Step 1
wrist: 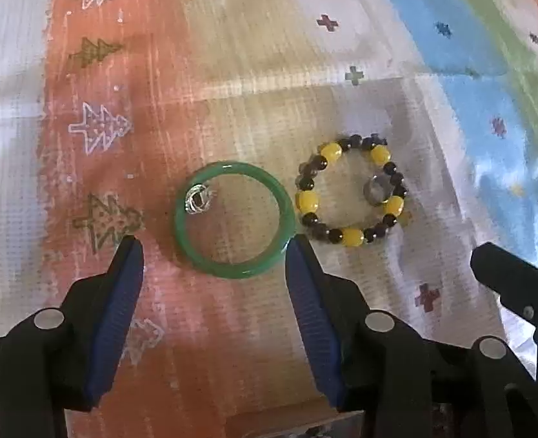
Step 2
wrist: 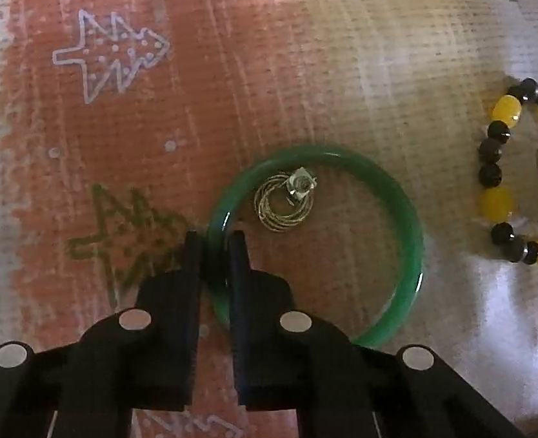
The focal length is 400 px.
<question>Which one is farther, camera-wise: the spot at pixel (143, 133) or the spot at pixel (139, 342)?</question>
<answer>the spot at pixel (143, 133)</answer>
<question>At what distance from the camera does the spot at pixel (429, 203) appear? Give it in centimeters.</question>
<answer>approx. 13.8 cm</answer>
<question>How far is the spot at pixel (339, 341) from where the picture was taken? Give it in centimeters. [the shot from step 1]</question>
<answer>approx. 8.4 cm</answer>
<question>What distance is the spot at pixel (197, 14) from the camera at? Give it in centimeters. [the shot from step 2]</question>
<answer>approx. 12.8 cm</answer>
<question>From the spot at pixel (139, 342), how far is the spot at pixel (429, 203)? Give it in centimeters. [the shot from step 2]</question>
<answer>approx. 11.0 cm</answer>
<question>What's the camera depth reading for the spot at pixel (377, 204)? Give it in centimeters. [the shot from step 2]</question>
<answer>approx. 13.5 cm</answer>
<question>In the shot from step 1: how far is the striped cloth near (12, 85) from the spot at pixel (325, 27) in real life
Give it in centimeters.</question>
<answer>approx. 25.6 cm</answer>
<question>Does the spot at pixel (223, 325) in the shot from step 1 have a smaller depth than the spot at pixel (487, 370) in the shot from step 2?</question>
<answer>no</answer>
